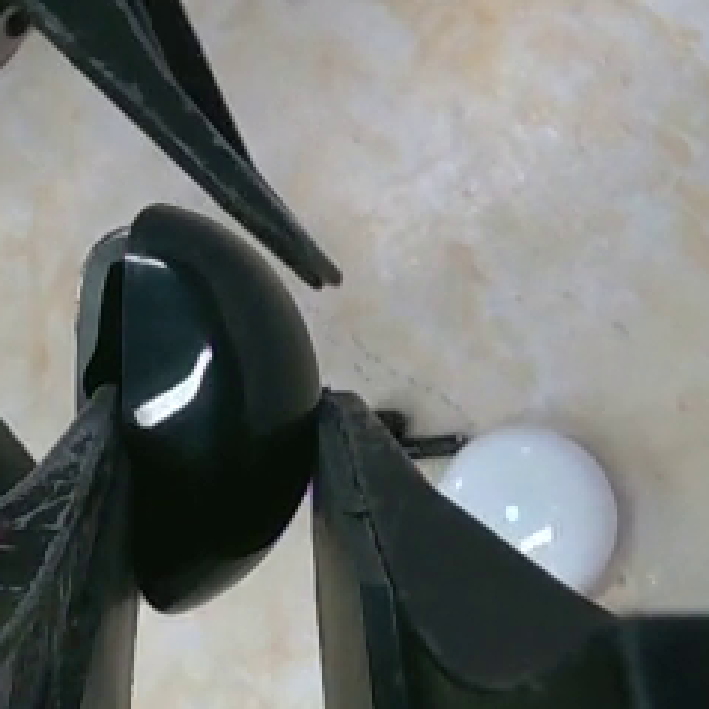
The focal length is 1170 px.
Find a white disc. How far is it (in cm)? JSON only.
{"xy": [531, 484], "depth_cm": 31.1}
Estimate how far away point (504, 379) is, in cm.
34.2
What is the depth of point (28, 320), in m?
0.425
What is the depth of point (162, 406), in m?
0.127
